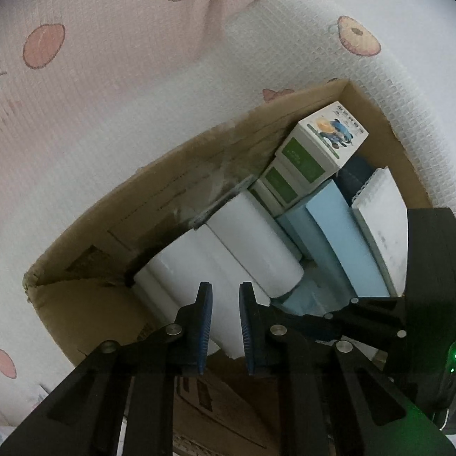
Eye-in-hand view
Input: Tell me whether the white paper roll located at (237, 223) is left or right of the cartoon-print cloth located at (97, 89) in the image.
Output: right
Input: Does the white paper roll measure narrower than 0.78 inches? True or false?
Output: False
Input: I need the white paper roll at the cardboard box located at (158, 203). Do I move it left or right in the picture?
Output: left
